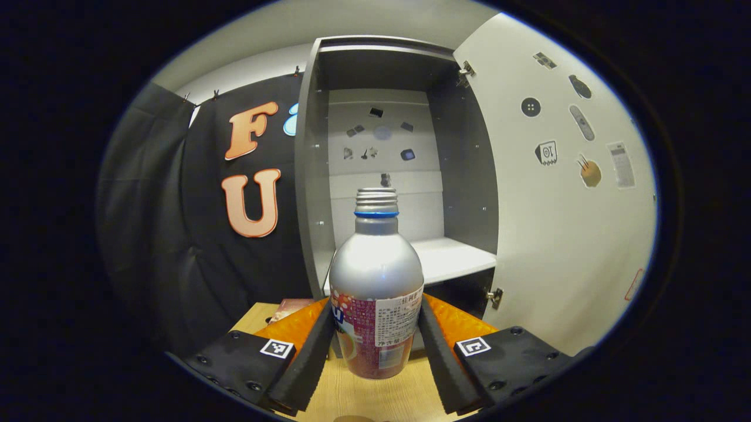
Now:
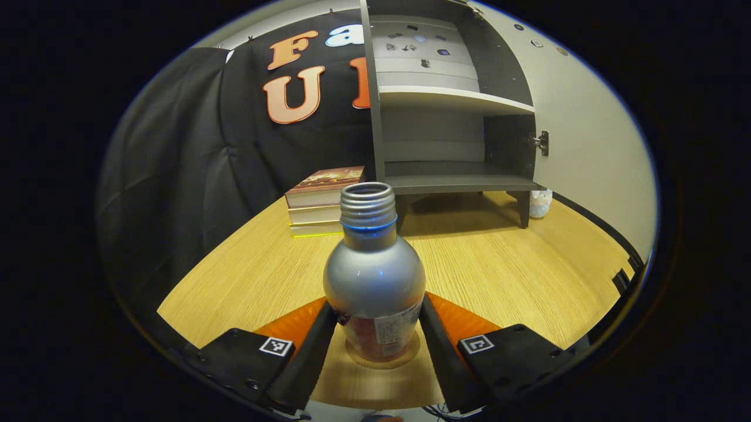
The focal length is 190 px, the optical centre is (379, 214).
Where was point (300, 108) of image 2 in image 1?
[258, 222]
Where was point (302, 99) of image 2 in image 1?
[260, 211]
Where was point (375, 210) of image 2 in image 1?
moved
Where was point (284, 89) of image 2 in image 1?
[242, 193]
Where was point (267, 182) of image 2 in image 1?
[237, 287]
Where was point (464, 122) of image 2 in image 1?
hidden
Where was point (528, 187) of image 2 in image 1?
hidden
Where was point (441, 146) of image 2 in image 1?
hidden
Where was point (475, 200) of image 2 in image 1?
hidden
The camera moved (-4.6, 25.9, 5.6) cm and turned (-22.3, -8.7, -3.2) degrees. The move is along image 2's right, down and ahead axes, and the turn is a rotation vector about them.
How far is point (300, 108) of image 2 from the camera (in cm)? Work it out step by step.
In image 1: (258, 222)
Lens distortion: too large to triangulate
Depth ~ 64.1 cm
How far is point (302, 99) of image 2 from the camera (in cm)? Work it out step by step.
In image 1: (260, 211)
Lens distortion: too large to triangulate
Depth ~ 62.2 cm
